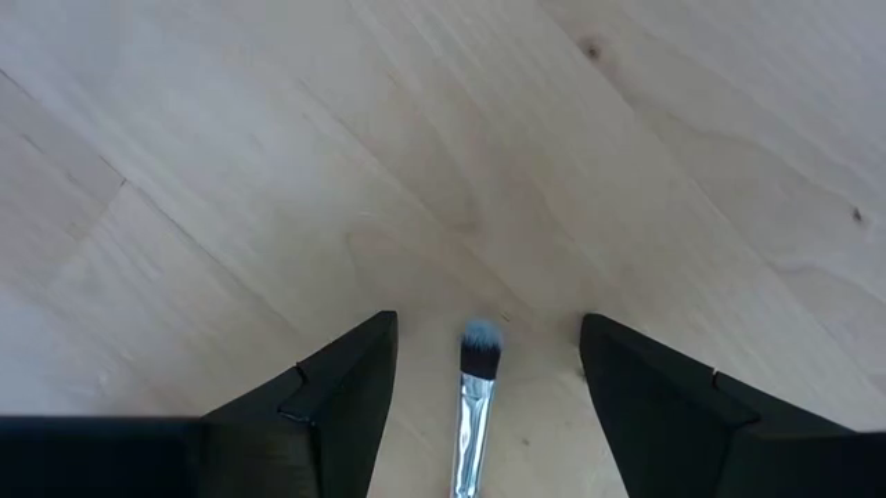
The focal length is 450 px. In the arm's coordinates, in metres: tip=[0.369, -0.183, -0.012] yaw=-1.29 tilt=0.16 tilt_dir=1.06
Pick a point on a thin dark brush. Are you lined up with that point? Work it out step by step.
Thin dark brush: at (478, 394)
Going straight down, the gripper lands at: (488, 331)
Error right in the picture ≈ -0.002 m
Error up in the picture ≈ -0.011 m
Picture right, in the arm's axes = (cos(yaw), sin(yaw)) = (cos(-1.29), sin(-1.29)) = (0.277, -0.961)
Picture up, in the arm's axes = (-sin(yaw), cos(yaw)) = (0.961, 0.277)
Move = error right × picture right + error up × picture up = -0.002 × (0.277, -0.961) + (-0.011) × (0.961, 0.277) = (-0.011, -0.001) m
Goal = tip + move = (0.369, -0.183) + (-0.011, -0.001) = (0.358, -0.184) m
Length of the move = √((-0.011)² + (-0.001)²) = 0.011 m
Lined up (within 0.02 m)? 0.011 < 0.02, so yes
